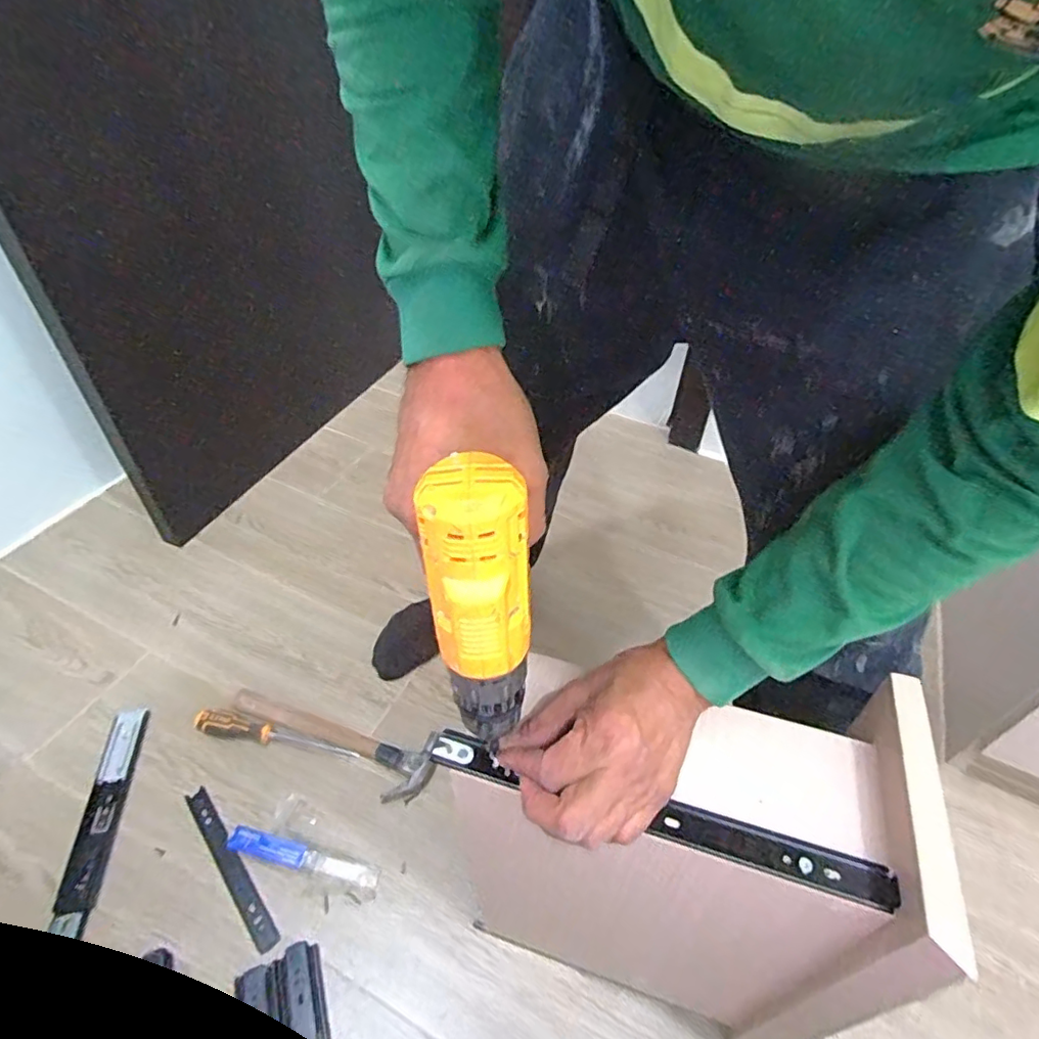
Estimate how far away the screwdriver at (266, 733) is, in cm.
82.8
